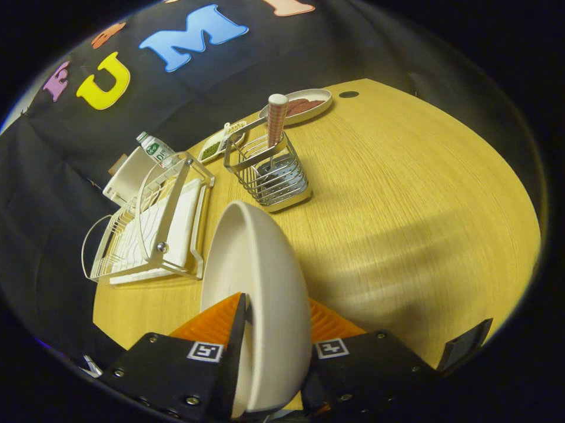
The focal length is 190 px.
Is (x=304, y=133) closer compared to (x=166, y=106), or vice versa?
(x=304, y=133)

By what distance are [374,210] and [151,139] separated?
1.816 feet

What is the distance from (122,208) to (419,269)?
0.686 m

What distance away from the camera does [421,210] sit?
0.541 feet

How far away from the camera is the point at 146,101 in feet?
1.569

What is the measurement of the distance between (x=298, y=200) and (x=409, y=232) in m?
0.134

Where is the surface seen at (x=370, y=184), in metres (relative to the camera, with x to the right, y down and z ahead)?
(0.107, -0.038, 0.215)

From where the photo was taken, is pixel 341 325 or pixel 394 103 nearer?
pixel 341 325

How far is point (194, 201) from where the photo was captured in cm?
32.3

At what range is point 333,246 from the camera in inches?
7.39

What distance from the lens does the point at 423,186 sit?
179 millimetres

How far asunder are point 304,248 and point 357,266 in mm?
62

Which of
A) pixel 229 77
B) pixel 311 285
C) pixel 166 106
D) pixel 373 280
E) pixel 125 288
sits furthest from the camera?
pixel 166 106

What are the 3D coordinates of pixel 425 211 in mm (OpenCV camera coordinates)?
(152, -2, 162)

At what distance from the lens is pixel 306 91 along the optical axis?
444 mm

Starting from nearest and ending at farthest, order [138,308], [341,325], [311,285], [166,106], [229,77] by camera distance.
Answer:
1. [341,325]
2. [311,285]
3. [138,308]
4. [229,77]
5. [166,106]

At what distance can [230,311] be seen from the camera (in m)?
0.099

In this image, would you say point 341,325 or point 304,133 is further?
point 304,133

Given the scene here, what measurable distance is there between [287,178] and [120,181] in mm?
478

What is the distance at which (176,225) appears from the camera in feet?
1.054

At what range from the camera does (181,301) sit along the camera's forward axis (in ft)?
0.746

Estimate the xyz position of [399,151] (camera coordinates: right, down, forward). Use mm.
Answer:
(167, -99, 224)

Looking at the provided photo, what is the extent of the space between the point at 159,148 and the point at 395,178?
0.548m
